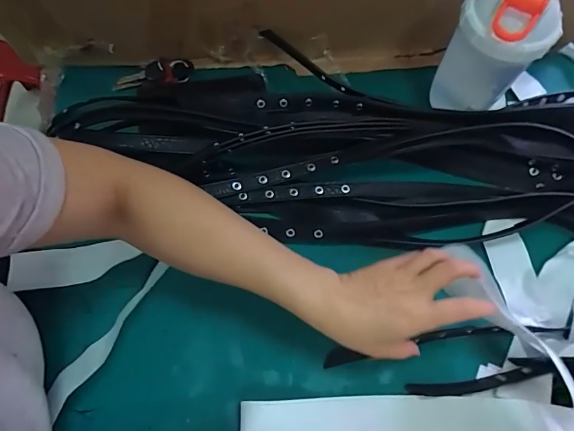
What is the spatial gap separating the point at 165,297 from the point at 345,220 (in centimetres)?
21.5

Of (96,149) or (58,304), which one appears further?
(58,304)

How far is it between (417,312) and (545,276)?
215 mm

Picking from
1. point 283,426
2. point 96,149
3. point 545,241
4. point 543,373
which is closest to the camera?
point 96,149

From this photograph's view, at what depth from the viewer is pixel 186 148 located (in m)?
0.47

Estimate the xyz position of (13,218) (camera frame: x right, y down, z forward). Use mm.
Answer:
(-177, 2, 262)

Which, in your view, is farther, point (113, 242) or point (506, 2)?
point (113, 242)

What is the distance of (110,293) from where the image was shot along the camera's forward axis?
1.425 ft

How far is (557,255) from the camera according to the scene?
0.47 meters

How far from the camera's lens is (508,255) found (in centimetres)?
46.7

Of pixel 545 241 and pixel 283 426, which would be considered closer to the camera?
pixel 283 426

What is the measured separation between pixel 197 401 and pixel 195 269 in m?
0.14

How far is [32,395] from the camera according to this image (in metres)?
0.30

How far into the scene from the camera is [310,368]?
41.9 cm

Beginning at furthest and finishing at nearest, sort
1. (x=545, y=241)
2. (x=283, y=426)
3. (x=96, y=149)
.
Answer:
(x=545, y=241) > (x=283, y=426) > (x=96, y=149)

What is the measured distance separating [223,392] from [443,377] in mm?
227

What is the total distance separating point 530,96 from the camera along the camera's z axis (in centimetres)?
53.9

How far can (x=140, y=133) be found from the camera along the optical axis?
18.25 inches

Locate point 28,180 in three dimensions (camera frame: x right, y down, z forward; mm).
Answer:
(-167, -23, 262)

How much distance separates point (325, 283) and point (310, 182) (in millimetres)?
159

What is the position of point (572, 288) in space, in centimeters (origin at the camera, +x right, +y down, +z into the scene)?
(32.5, 8.4, 46.1)

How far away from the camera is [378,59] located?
58.2cm

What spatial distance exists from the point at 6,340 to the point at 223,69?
41.1 cm
